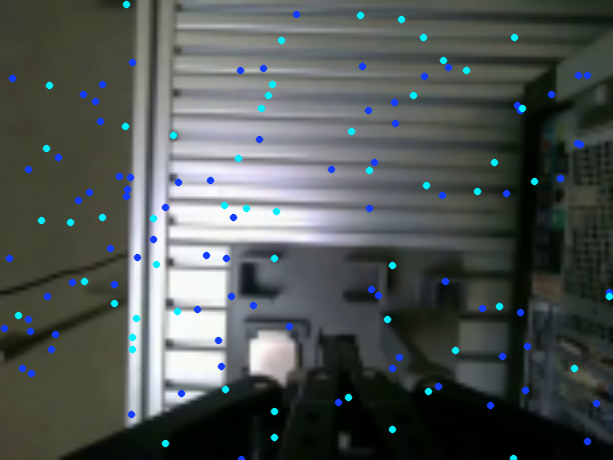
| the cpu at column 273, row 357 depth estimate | 33.8 cm. |
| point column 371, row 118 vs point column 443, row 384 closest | Point column 443, row 384. |
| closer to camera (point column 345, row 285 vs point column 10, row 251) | Point column 345, row 285. |
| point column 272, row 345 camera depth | 33.8 cm. |
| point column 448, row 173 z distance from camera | 35.2 cm. |
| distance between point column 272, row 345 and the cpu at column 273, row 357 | 1.1 cm. |
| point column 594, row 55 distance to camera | 25.6 cm. |
